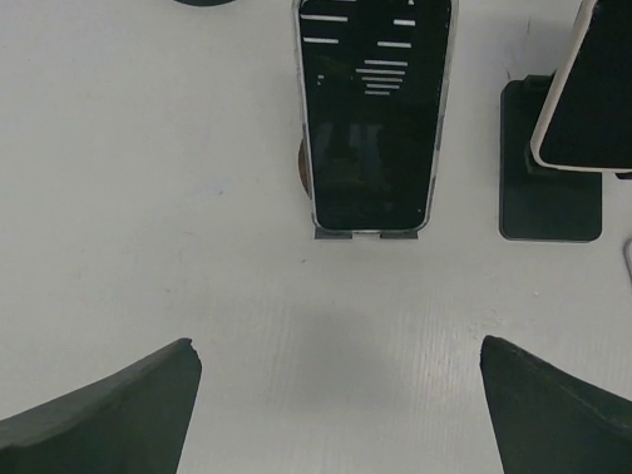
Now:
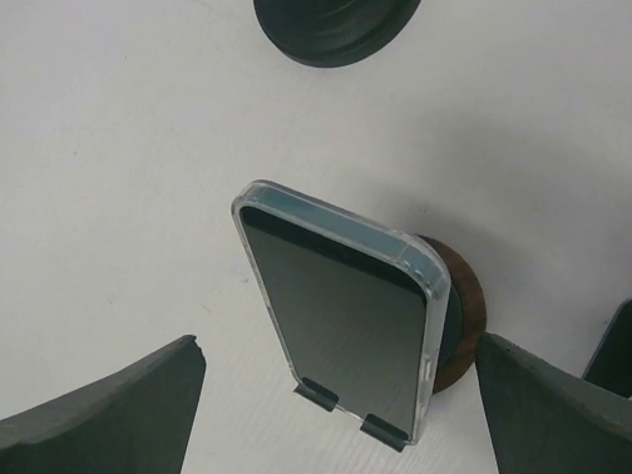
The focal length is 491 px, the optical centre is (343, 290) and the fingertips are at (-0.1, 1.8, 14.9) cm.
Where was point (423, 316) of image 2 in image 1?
[447, 36]
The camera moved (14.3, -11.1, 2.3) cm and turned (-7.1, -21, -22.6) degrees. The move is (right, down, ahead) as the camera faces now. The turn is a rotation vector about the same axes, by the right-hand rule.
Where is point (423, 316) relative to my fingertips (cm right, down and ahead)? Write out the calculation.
Same point in image 1: (447, 36)
Lens distortion: small
Corrected for the turn = (447, 36) rotated by (7.1, 21, 22.6) degrees = (818, 8)
Shift in x = 818 - 423 = 395 px
Pixels from centre = 818 - 343 = 475 px
Depth = (focal length * move right - pixels from centre * move ahead) / shift = (491 * 14.3 - 475 * 2.3) / 395 = (7021.3 - 1092.5) / 395 = 5928.8 / 395 = 15.0 cm
Right of the camera = (x - centre x) * depth / focal length = (423 - 343) * 15.0 / 491 = 2.4 cm
Down from the camera = (y - centre y) * depth / focal length = (316 - 290) * 15.0 / 491 = 0.8 cm
Offset = (right, down, depth) - fingertips = (2.4, 0.8, 15.0) - (-0.1, 1.8, 14.9) = (2.5, -1.0, 0.1) cm
Is that point where the fingertips would close? maybe
